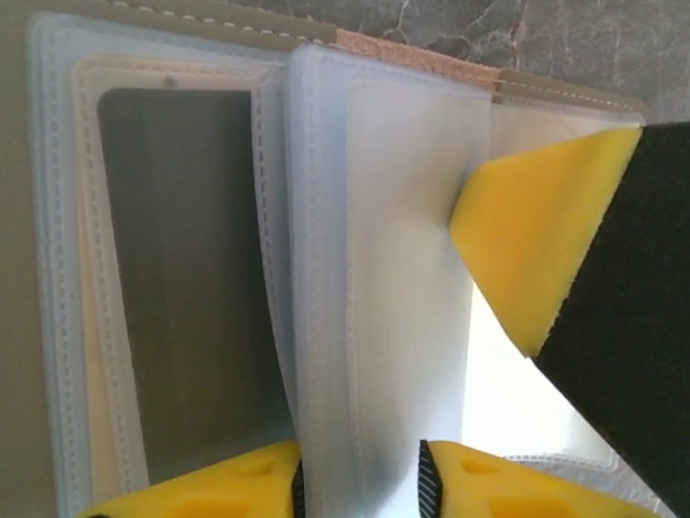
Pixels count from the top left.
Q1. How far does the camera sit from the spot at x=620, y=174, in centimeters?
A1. 6.9cm.

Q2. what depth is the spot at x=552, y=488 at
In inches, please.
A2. 2.7in.

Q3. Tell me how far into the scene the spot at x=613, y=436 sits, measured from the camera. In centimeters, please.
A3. 6.5cm.

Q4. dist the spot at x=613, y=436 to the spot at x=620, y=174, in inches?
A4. 1.4in.

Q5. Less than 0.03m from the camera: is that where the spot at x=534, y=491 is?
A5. No.

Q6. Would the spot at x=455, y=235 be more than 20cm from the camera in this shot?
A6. No.

